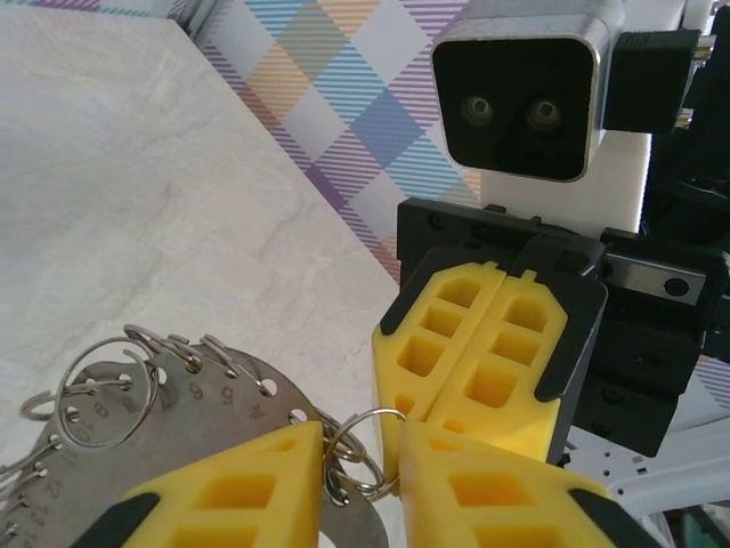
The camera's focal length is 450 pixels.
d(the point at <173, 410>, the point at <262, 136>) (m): 0.622
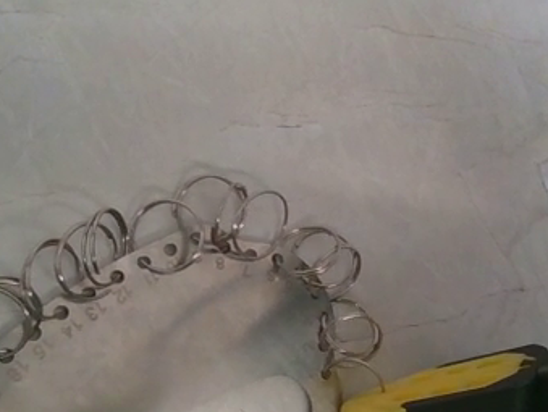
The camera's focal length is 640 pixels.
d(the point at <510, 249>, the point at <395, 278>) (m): 0.065
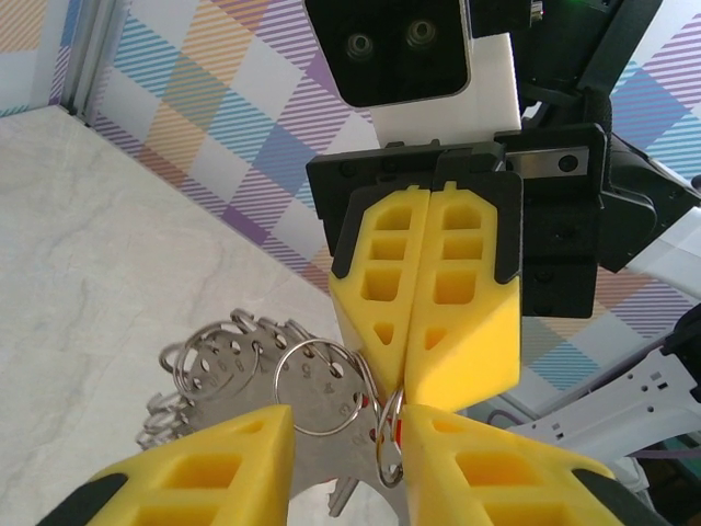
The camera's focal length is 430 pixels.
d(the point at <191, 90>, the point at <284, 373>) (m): 0.670
